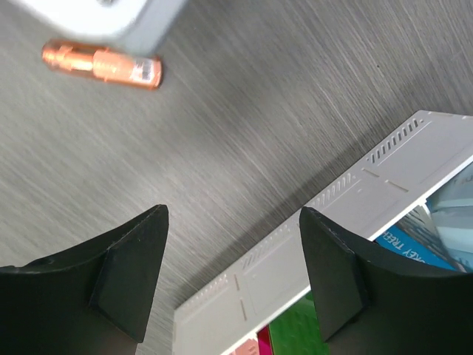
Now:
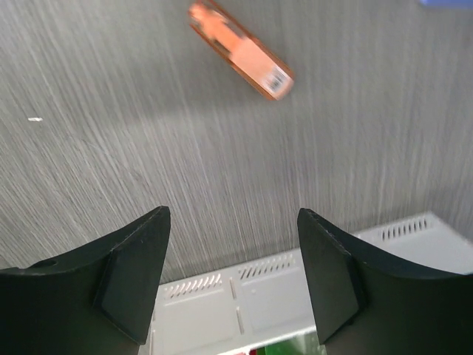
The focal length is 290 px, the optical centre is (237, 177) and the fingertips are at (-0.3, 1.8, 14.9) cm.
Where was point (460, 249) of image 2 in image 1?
[457, 126]
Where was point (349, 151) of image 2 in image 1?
[272, 95]
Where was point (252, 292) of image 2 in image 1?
[253, 277]
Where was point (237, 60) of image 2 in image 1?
[101, 73]
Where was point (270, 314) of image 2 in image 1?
[270, 290]
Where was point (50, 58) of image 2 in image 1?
out of view
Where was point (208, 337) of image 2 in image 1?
[218, 337]
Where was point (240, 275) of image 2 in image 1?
[242, 266]
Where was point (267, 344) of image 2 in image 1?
[270, 320]
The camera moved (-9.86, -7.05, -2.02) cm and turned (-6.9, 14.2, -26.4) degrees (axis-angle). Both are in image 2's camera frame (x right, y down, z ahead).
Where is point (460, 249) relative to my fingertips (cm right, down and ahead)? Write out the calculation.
Same point in image 1: (457, 126)
Lens distortion: small
Without the rotation = (457, 126) rotated by (6.9, -14.2, 26.4) degrees = (370, 176)
Disparity in x = 370 − 460 = -90 px
Pixels from centre = 370 − 237 = 133 px
Depth = (focal length × move right − pixels from centre × move ahead) / disparity = (290 × (-9.86) − 133 × (-2.02)) / (-90) = (-2859.4 − (-268.66)) / (-90) = -2590.74 / (-90) = 28.8 cm
Right of the camera ≈ 22.4 cm
Down from the camera ≈ 7.3 cm
From the fingertips = (right, down, depth) − fingertips = (22.4, 7.3, 28.8) − (-0.3, 1.8, 14.9) = (22.7, 5.5, 13.9) cm
Between the fingers? no
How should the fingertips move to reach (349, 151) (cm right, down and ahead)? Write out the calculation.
Same point in image 1: (272, 95)
Lens distortion: small
Without the rotation = (272, 95) rotated by (6.9, -14.2, 26.4) degrees = (244, 67)
Disparity in x = 244 − 349 = -105 px
Pixels from centre = 244 − 237 = 7 px
Depth = (focal length × move right − pixels from centre × move ahead) / disparity = (290 × (-9.86) − 7 × (-2.02)) / (-105) = (-2859.4 − (-14.14)) / (-105) = -2845.26 / (-105) = 27.1 cm
Right of the camera = (x − centre x) × depth / focal length = (349 − 237) × 27.1 / 290 = 10.5 cm
Down from the camera = (y − centre y) × depth / focal length = (151 − 177) × 27.1 / 290 = -2.4 cm
From the fingertips = (right, down, depth) − fingertips = (10.5, -2.4, 27.1) − (-0.3, 1.8, 14.9) = (10.8, -4.2, 12.2) cm
Between the fingers? no
